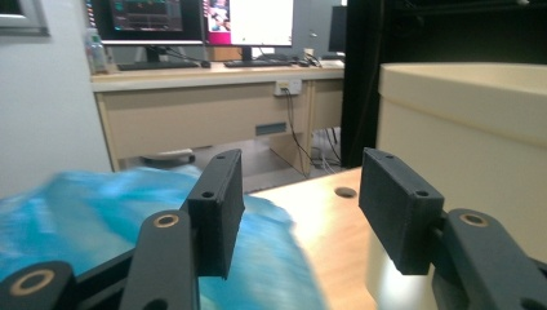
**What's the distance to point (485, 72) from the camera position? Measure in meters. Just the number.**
0.276

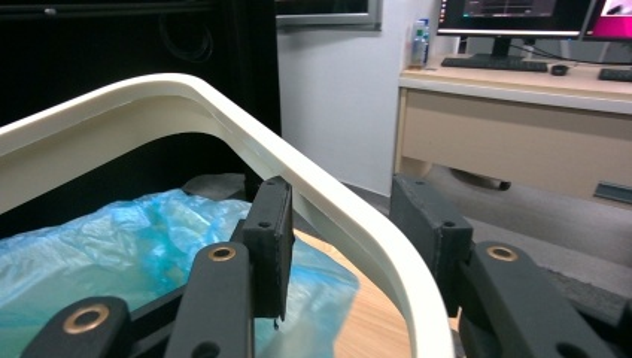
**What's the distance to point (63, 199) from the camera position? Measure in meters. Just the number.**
1.238

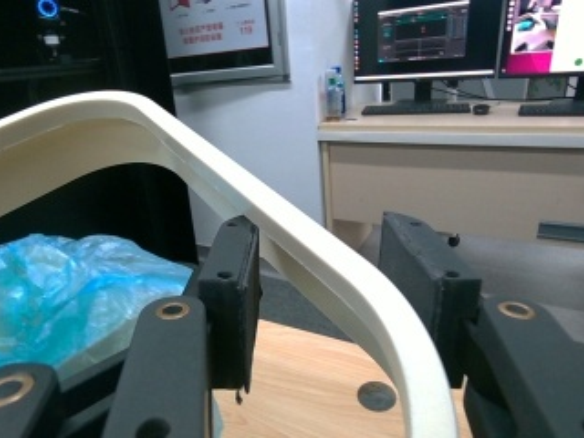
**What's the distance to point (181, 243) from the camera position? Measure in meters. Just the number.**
1.837

